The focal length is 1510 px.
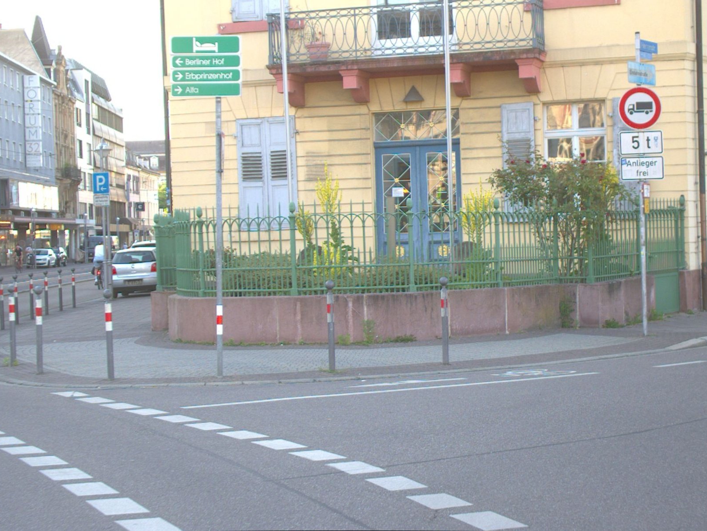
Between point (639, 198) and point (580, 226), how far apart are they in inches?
135

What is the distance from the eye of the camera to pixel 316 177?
27.3 metres

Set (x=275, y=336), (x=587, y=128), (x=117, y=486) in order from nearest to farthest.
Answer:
(x=117, y=486)
(x=275, y=336)
(x=587, y=128)

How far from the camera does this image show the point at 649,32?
2552 centimetres

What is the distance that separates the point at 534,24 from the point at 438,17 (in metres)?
2.75

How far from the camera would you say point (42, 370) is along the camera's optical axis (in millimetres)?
17714

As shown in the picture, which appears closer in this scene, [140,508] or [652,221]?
[140,508]

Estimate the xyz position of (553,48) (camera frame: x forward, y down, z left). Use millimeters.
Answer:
(25179, -3576, -3324)

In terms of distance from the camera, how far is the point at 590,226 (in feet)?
73.9

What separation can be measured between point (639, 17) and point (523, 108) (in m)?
2.45

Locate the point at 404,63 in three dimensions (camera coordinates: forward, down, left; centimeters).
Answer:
(2580, -341, -87)

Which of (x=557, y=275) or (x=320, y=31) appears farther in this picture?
(x=320, y=31)

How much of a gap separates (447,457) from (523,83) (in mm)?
16722

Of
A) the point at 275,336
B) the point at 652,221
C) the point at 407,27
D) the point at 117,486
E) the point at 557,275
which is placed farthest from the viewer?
the point at 407,27

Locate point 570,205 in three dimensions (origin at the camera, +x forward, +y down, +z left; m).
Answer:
(22.35, -0.87, -3.20)

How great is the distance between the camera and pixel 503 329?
20597 mm

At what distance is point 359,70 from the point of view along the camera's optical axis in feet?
85.6

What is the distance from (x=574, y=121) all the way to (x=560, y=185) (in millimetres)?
7495

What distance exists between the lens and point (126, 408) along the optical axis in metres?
13.5

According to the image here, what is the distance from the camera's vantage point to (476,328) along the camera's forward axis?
20.3 m

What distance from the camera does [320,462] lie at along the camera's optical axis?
10.00m

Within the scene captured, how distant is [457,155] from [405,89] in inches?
87.0

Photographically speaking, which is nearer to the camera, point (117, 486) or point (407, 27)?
point (117, 486)
